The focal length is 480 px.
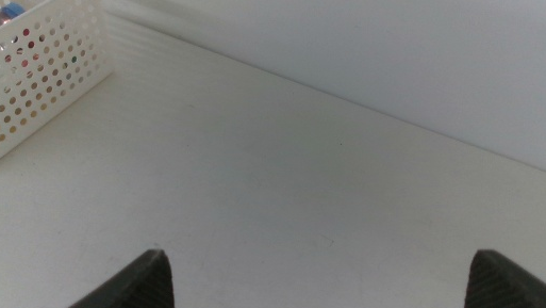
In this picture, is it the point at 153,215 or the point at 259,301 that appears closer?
the point at 259,301

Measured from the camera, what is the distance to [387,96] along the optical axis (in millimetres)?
616

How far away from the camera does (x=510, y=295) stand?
9.5 cm

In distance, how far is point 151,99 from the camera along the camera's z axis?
652 mm

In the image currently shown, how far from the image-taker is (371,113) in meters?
0.64

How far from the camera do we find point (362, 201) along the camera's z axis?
0.53 m

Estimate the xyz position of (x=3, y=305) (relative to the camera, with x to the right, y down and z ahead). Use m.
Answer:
(-0.242, 0.136, 0.439)

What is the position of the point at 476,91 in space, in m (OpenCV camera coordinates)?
(0.232, -0.072, 0.546)

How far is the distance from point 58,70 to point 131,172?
0.17 meters

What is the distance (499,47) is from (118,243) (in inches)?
17.32

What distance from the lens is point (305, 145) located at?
59.2 cm

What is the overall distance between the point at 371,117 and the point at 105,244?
0.36 metres

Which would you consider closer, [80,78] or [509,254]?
[509,254]

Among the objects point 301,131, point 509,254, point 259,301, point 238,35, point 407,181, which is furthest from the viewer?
point 238,35

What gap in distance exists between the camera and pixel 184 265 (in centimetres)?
46.8

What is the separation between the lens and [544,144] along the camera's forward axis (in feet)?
1.78

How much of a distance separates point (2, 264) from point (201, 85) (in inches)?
12.98

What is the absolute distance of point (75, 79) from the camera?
63.5 cm

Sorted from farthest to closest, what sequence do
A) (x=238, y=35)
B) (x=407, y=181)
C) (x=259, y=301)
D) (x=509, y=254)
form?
(x=238, y=35) → (x=407, y=181) → (x=509, y=254) → (x=259, y=301)

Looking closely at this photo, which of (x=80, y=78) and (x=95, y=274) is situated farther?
(x=80, y=78)

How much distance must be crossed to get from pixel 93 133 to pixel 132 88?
97 mm

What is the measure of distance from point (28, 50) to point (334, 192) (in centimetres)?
37.8

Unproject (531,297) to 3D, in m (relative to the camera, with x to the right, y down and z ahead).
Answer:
(0.049, 0.027, 0.089)
